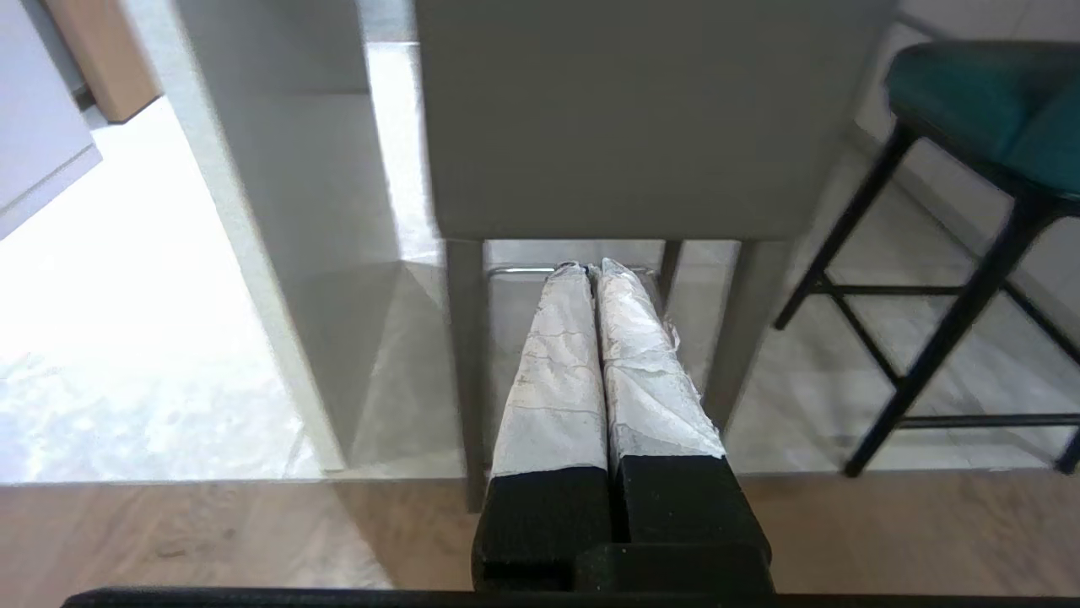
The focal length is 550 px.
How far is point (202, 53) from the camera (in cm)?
49.4
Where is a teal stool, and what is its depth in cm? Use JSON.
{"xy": [984, 95], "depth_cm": 68.1}
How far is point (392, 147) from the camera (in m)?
1.812
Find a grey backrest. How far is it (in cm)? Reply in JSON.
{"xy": [639, 116], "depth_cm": 45.9}
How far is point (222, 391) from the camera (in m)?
1.043
